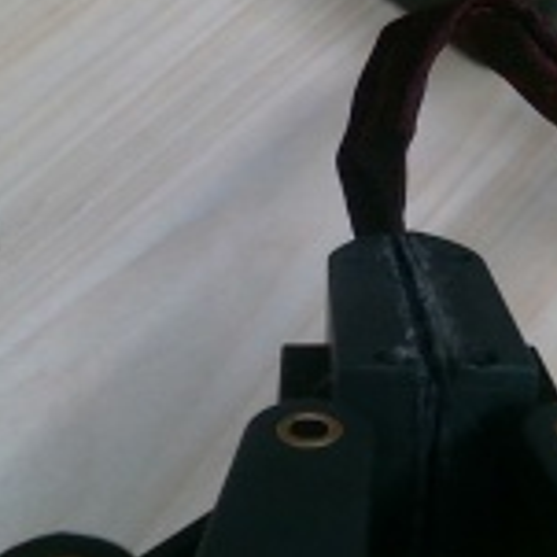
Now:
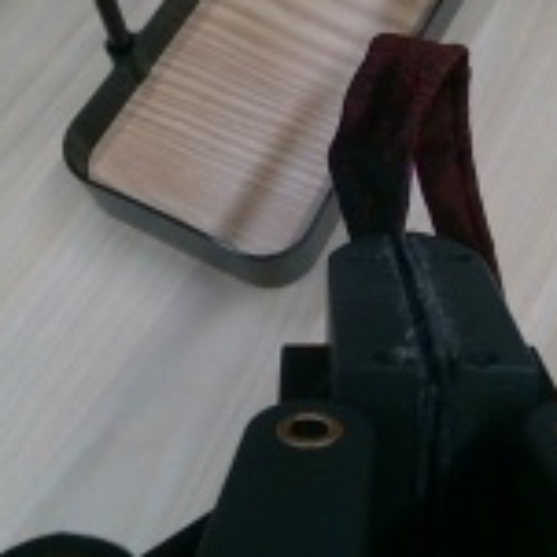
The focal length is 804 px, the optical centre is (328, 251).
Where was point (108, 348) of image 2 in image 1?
[240, 95]
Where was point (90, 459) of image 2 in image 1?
[183, 242]
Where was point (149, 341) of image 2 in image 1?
[302, 100]
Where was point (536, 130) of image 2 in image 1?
out of view
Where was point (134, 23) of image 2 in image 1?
out of view
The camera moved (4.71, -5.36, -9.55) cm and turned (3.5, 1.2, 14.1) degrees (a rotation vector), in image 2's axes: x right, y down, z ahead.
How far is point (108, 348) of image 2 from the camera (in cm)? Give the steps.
In image 1: (240, 95)
Lens distortion: small
Without the rotation = (240, 95) rotated by (-3.5, -1.2, -14.1) degrees = (195, 172)
Disparity in y = 172 − 348 = -176 px
Pixels from centre = 172 − 251 = -79 px
Depth = (focal length × move down − pixels from centre × move ahead) ÷ disparity = (804 × (-5.36) − (-79) × (-9.55)) ÷ (-176) = (-4309.44 − 754.45) ÷ (-176) = -5063.89 ÷ (-176) = 28.8 cm
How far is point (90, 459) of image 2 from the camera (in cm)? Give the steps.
In image 1: (183, 242)
Lens distortion: small
Without the rotation = (183, 242) rotated by (-3.5, -1.2, -14.1) degrees = (174, 329)
Disparity in y = 329 − 459 = -130 px
Pixels from centre = 329 − 251 = 78 px
Depth = (focal length × move down − pixels from centre × move ahead) ÷ disparity = (804 × (-5.36) − 78 × (-9.55)) ÷ (-130) = (-4309.44 − (-744.9)) ÷ (-130) = -3564.54 ÷ (-130) = 27.4 cm
